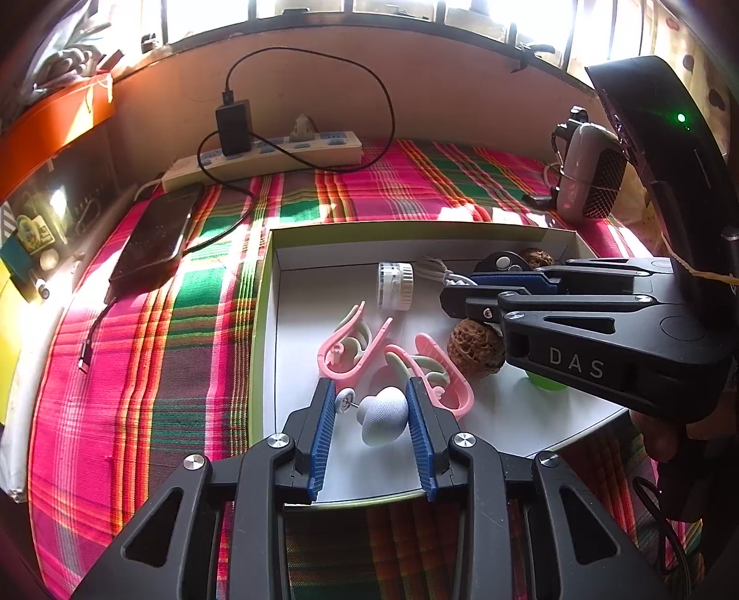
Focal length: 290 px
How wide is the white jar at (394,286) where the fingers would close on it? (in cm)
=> About 2 cm.
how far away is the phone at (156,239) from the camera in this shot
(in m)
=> About 0.19 m.
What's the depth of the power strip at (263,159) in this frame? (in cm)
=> About 28 cm.
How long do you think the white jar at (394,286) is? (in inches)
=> About 1 in.
